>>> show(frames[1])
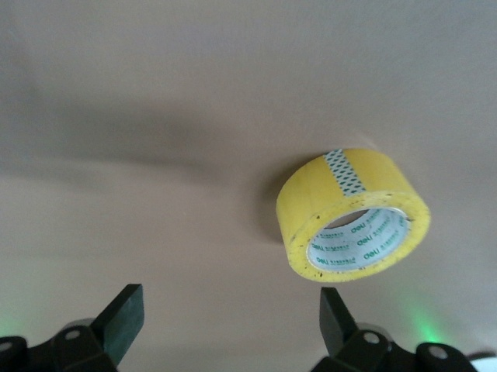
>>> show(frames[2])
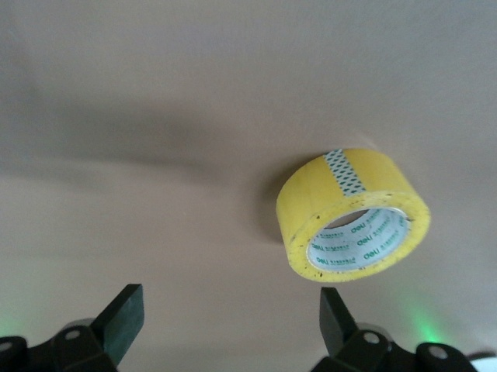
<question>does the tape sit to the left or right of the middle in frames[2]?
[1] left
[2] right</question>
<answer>[2] right</answer>
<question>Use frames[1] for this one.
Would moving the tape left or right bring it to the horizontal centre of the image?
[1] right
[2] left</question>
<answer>[2] left</answer>
